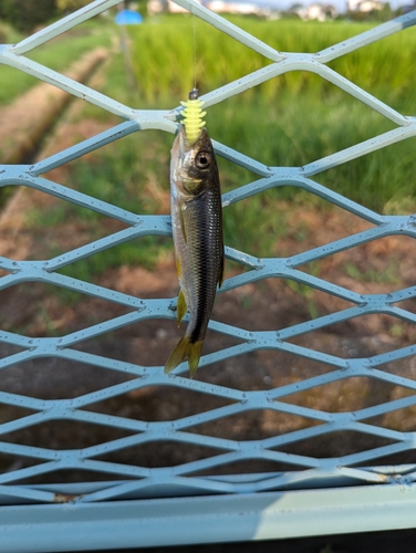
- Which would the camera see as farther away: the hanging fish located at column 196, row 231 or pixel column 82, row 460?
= pixel column 82, row 460
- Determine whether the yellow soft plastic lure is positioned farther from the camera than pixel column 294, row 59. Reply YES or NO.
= NO
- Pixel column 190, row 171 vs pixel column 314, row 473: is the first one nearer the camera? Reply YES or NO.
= YES
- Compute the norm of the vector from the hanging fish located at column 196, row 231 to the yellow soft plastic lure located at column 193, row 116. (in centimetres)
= 3.7
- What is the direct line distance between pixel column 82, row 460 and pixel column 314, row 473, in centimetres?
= 11.3
